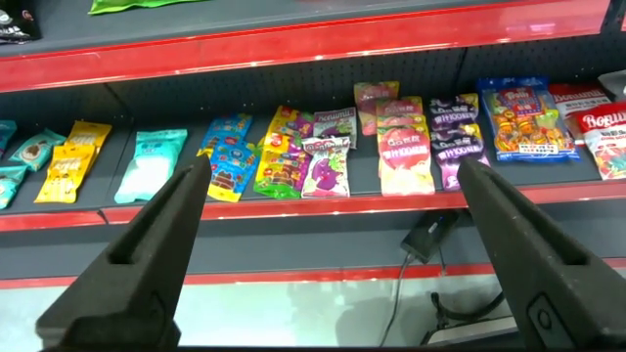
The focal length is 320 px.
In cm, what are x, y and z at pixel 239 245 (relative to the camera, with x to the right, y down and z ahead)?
(-24.1, 20.1, 104.7)

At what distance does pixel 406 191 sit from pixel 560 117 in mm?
383

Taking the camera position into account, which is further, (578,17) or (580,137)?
(580,137)

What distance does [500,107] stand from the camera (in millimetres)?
707

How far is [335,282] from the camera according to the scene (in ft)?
3.42

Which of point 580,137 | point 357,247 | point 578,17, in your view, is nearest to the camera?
point 578,17

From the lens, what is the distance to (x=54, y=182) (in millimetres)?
762

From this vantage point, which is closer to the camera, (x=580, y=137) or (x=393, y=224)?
(x=580, y=137)

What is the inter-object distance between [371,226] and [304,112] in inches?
17.13

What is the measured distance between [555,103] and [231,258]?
38.30 inches

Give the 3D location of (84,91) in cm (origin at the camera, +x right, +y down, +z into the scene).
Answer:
(-58.0, -23.8, 80.5)

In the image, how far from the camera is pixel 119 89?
0.80 metres

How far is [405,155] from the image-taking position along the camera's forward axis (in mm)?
684

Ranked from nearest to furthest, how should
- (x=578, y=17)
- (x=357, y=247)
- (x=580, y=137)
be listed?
(x=578, y=17) → (x=580, y=137) → (x=357, y=247)

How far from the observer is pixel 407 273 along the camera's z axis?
3.197 ft

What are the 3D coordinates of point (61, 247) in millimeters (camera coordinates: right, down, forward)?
(-861, 215, 1087)

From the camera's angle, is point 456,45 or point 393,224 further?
point 393,224

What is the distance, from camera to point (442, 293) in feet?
3.25

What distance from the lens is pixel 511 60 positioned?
719 mm

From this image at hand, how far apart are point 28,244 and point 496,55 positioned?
5.047 feet

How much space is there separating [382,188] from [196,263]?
27.15 inches

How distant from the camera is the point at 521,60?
719 mm

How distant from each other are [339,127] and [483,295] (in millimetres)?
696
